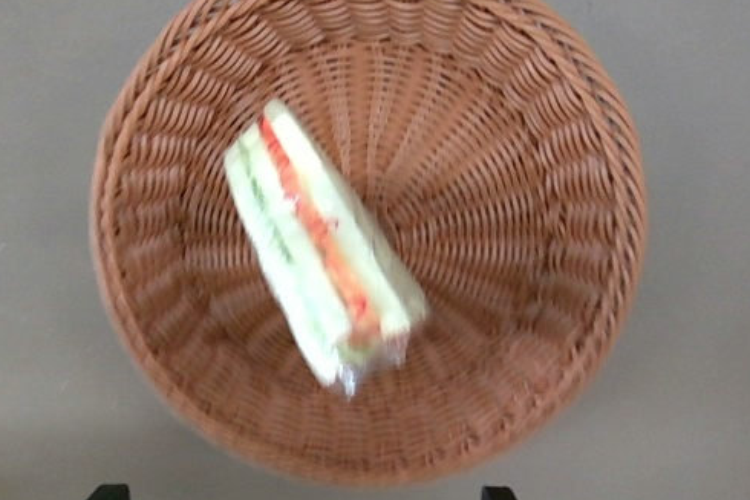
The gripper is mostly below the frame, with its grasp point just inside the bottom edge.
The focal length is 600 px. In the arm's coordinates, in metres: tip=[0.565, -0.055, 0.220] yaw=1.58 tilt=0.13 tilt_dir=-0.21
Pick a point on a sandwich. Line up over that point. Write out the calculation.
Sandwich: at (320, 259)
Spot straight below the gripper: (330, 363)
Error right in the picture ≈ -0.006 m
Error up in the picture ≈ 0.039 m
Picture right, in the arm's axes = (cos(yaw), sin(yaw)) = (cos(1.58), sin(1.58)) = (-0.009, 1.000)
Picture up, in the arm's axes = (-sin(yaw), cos(yaw)) = (-1.000, -0.009)
Move = error right × picture right + error up × picture up = -0.006 × (-0.009, 1.000) + 0.039 × (-1.000, -0.009) = (-0.039, -0.006) m
Target = tip + move = (0.565, -0.055) + (-0.039, -0.006) = (0.526, -0.061) m
Distance to move = √((-0.039)² + (-0.006)²) = 0.039 m
Lined up before the move (within 0.02 m)? 0.039 ≥ 0.02, so no
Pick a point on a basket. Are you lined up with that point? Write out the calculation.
Basket: at (533, 159)
Spot straight below the gripper: (330, 363)
Error right in the picture ≈ 0.112 m
Error up in the picture ≈ 0.078 m
Picture right, in the arm's axes = (cos(yaw), sin(yaw)) = (cos(1.58), sin(1.58)) = (-0.009, 1.000)
Picture up, in the arm's axes = (-sin(yaw), cos(yaw)) = (-1.000, -0.009)
Move = error right × picture right + error up × picture up = 0.112 × (-0.009, 1.000) + 0.078 × (-1.000, -0.009) = (-0.079, 0.111) m
Target = tip + move = (0.565, -0.055) + (-0.079, 0.111) = (0.486, 0.056) m
Distance to move = √((-0.079)² + 0.111²) = 0.136 m
Lined up (within 0.02 m)? 0.136 ≥ 0.02, so no
